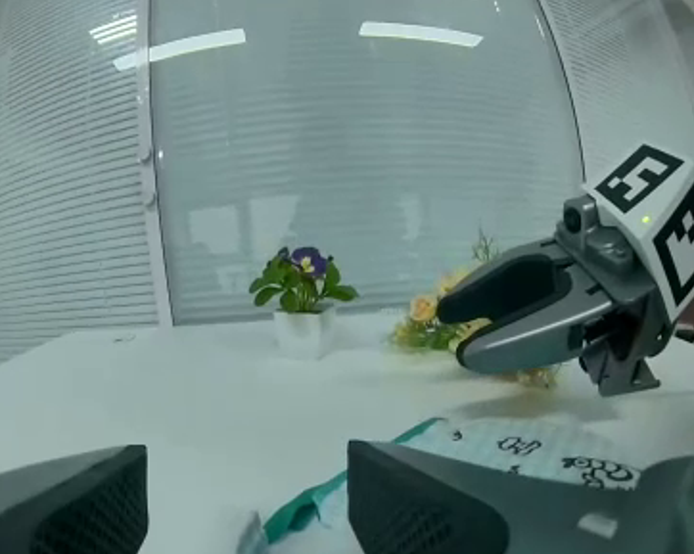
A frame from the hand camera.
**Question:** Is the distance from the camera to point [374, 461] smaller than the distance from the camera to point [52, 219]?
**Answer:** yes

**Question:** Give me the depth of point [390, 369]. Answer in cm.
**Answer:** 34.9 centimetres

**Question:** Work out how far point [208, 369] is from point [462, 411]. Answer in cm.
**Answer:** 30.1 centimetres

